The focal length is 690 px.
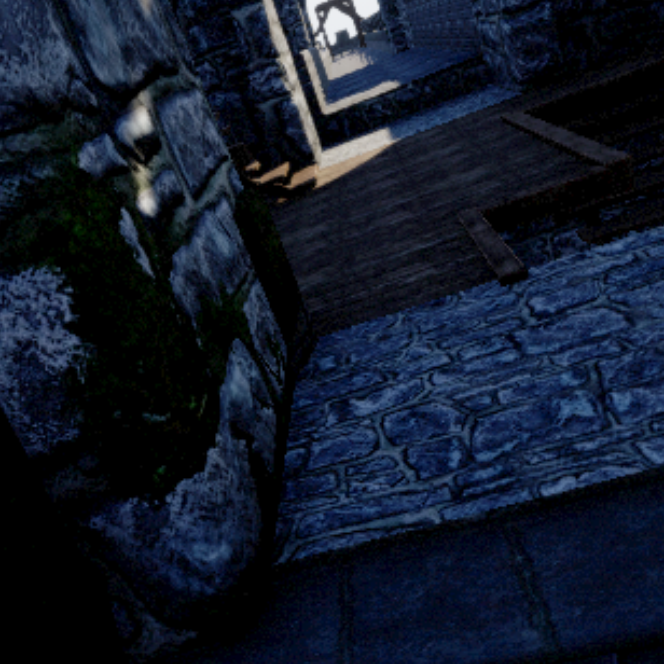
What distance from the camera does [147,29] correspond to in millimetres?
2927

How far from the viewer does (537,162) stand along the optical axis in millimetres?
5921

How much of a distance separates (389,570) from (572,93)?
699 centimetres

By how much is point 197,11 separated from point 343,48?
228ft

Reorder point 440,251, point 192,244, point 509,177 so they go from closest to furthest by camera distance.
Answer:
point 192,244
point 440,251
point 509,177

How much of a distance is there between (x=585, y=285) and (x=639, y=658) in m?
2.17

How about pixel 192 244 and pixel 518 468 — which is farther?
pixel 192 244

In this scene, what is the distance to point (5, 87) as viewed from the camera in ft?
5.29

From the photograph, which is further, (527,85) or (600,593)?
(527,85)

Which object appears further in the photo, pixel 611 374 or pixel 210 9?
pixel 210 9

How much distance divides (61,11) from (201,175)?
42.2 inches

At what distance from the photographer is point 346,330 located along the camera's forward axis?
13.5 ft

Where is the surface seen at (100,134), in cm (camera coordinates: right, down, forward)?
(-69, -58, 201)

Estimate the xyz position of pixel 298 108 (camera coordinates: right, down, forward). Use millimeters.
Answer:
(-482, -2958, 9334)

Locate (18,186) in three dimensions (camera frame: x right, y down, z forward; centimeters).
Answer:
(-77, -35, 164)

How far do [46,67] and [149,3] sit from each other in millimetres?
1532

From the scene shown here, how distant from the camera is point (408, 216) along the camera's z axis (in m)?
5.82

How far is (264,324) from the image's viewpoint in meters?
3.32

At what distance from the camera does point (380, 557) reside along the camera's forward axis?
2244mm

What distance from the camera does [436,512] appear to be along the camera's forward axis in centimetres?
231

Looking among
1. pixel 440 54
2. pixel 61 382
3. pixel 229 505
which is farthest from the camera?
pixel 440 54

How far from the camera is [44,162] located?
168cm

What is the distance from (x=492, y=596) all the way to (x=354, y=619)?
1.34 ft
